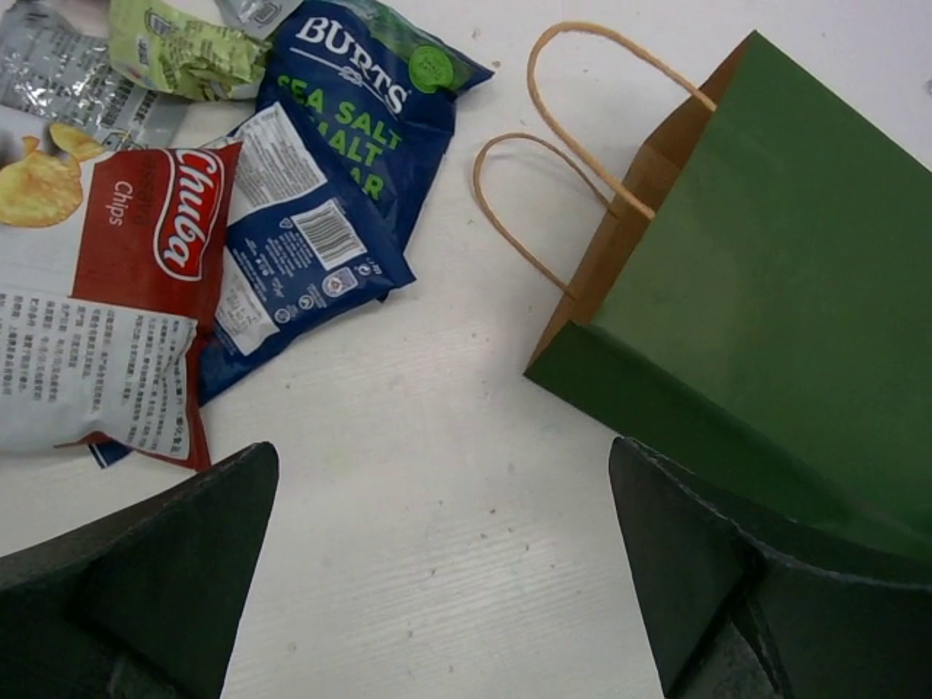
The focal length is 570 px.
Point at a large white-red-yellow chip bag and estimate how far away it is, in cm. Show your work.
Pixel: (114, 236)
Endpoints: (91, 442), (118, 152)
Span in pixels = sqrt((118 - 91)^2 + (442 - 152)^2) = 291 px
Real span ≈ 13.7 cm
Depth = focal length * real span / span in pixels = 570 * 13.7 / 291 = 26.8 cm
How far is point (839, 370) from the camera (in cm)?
30.6
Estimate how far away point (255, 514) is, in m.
0.132
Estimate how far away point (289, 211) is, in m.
0.327
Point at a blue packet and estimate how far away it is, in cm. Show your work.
Pixel: (376, 83)
Endpoints: (272, 51), (441, 157)
Span in pixels = sqrt((441 - 272)^2 + (157 - 51)^2) = 199 px
Real span ≈ 11.8 cm
Depth = focal length * real span / span in pixels = 570 * 11.8 / 199 = 33.8 cm
